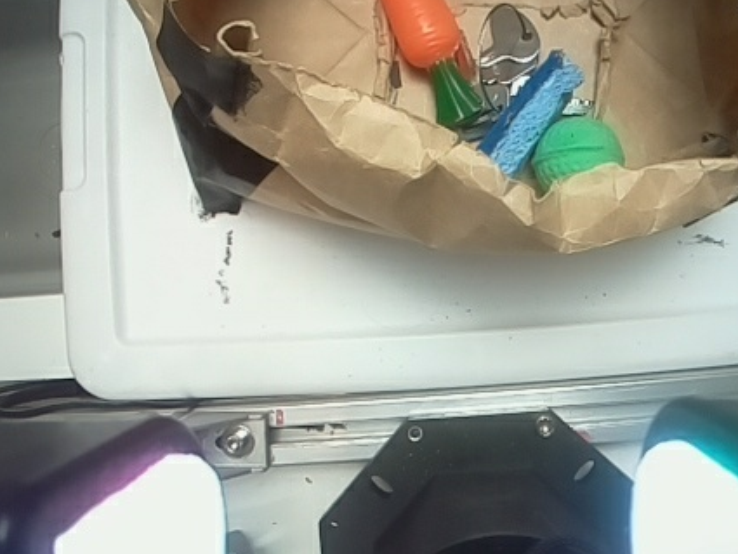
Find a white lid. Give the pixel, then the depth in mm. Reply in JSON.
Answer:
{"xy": [455, 303], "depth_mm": 297}

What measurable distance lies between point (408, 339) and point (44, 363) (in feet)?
0.69

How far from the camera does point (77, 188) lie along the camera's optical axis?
31.5 centimetres

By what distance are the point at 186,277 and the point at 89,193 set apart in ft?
0.23

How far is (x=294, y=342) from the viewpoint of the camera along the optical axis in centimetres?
30.5

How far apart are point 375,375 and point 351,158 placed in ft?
0.50

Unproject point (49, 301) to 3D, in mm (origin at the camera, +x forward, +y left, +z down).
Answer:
(332, 183, 14)

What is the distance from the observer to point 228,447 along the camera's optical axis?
0.31 m

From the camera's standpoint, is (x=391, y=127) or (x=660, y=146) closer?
(x=391, y=127)

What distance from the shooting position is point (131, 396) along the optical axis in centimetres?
31.4

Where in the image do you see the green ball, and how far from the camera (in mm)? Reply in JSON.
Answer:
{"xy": [577, 148], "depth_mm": 238}

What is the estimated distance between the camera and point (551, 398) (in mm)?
296

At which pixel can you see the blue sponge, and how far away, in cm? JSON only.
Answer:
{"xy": [533, 112], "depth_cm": 24.6}

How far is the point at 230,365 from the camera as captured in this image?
308 millimetres

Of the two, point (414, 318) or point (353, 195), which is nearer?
point (353, 195)

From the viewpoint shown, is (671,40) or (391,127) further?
(671,40)

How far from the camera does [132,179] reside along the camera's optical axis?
12.35 inches

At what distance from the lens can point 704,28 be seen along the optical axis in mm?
259

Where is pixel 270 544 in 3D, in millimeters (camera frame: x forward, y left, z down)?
(311, 53, 143)

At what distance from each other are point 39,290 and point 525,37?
0.30 meters
